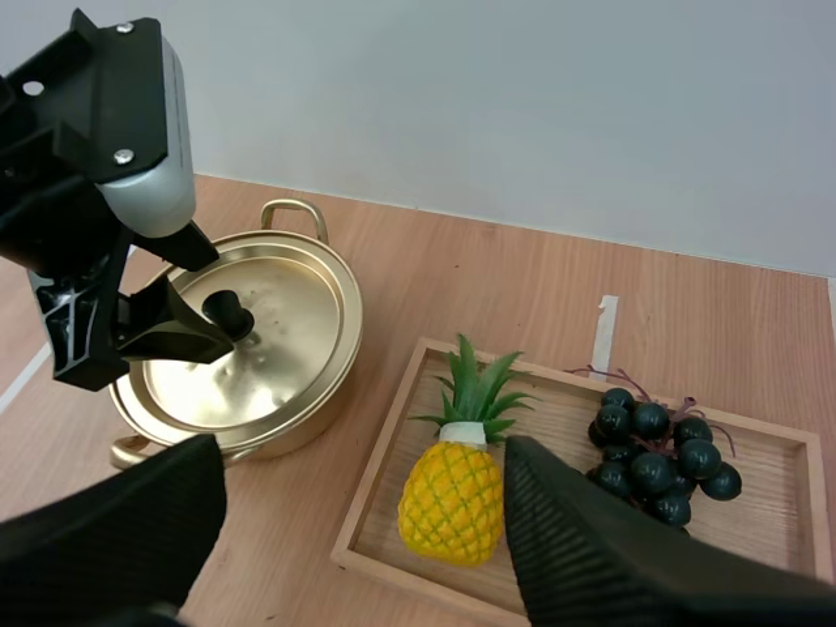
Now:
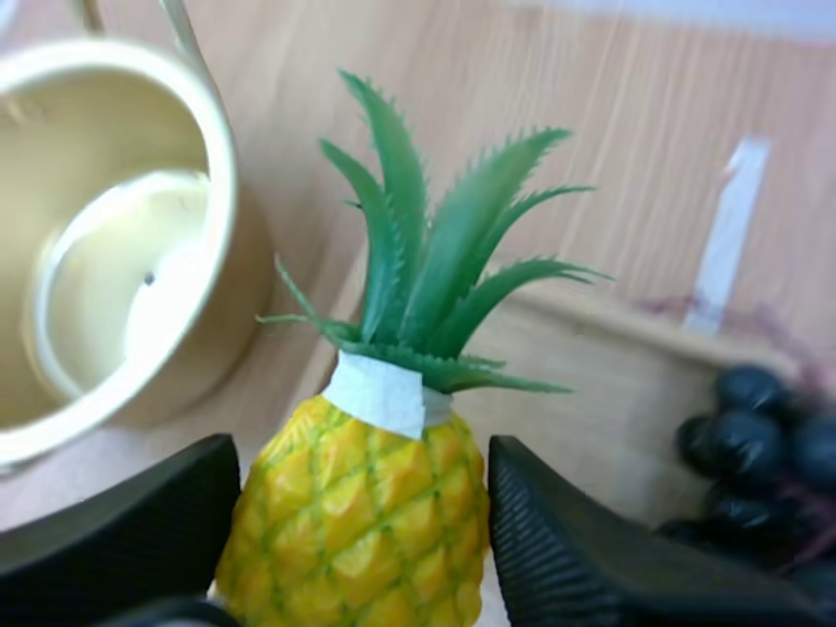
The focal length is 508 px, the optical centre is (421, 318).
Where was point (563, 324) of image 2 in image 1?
[526, 383]
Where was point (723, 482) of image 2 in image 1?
[606, 444]
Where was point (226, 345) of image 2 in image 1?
[340, 400]
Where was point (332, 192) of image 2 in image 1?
[387, 322]
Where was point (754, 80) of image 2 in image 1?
[607, 265]
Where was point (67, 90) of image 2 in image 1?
[252, 264]
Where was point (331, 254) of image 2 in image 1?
[389, 355]
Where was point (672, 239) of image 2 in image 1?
[576, 341]
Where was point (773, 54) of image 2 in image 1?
[614, 254]
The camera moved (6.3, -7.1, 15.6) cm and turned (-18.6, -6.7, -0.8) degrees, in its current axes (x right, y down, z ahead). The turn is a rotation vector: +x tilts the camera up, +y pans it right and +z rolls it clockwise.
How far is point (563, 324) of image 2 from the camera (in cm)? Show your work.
In image 1: (526, 383)
Lens distortion: small
Corrected for the turn = (526, 383) rotated by (18.6, 6.7, 0.8) degrees = (592, 218)
Disparity in y = 218 − 324 = -106 px
Pixels from centre = 218 − 318 = -100 px
Depth = (focal length × move down − pixels from centre × move ahead) / disparity = (508 × (-7.1) − (-100) × 15.6) / (-106) = (-3606.8 − (-1560)) / (-106) = -2046.8 / (-106) = 19.3 cm
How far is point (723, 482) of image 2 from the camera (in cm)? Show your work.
In image 1: (606, 444)
Lens distortion: small
Corrected for the turn = (606, 444) rotated by (18.6, 6.7, 0.8) degrees = (670, 281)
Disparity in y = 281 − 482 = -201 px
Pixels from centre = 281 − 318 = -37 px
Depth = (focal length × move down − pixels from centre × move ahead) / disparity = (508 × (-7.1) − (-37) × 15.6) / (-201) = (-3606.8 − (-577.2)) / (-201) = -3029.6 / (-201) = 15.1 cm
